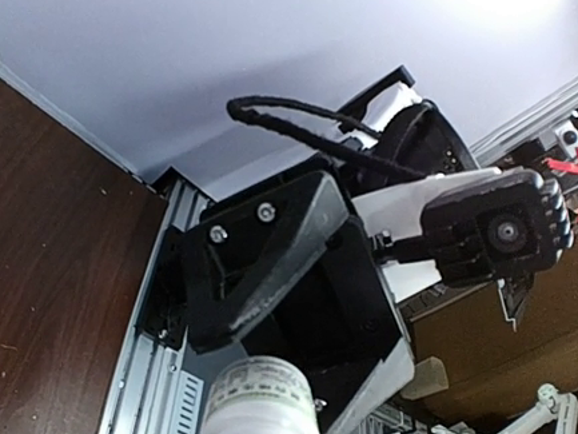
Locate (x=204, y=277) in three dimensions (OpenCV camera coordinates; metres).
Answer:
(-0.029, 0.021, 0.151)

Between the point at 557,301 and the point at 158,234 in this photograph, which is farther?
the point at 557,301

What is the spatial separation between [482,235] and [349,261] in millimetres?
53

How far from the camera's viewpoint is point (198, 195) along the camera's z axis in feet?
2.582

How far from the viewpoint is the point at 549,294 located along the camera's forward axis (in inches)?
97.13

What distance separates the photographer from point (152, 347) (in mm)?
546

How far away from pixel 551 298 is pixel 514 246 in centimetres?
281.5

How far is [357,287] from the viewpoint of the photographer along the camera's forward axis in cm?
17.6

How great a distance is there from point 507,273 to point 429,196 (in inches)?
1.75

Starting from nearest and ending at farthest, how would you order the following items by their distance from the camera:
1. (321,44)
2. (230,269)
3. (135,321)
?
(230,269)
(135,321)
(321,44)

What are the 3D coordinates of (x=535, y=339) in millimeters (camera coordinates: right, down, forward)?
(1504, 722, 2379)

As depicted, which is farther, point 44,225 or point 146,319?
point 146,319

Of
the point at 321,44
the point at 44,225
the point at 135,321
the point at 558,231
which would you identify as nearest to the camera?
the point at 558,231

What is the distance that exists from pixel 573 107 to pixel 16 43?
0.896 m

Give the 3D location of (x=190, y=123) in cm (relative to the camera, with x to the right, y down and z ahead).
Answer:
(-15.5, -14.9, 69.1)

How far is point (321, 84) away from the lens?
64.8cm

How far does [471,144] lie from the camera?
2.307 ft

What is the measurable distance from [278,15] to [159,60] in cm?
18.8

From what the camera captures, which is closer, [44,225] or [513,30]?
[44,225]

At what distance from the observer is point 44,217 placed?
51.7cm

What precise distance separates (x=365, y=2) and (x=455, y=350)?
2.666m

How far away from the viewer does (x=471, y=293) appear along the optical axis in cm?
291.9

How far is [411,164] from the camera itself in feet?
0.793
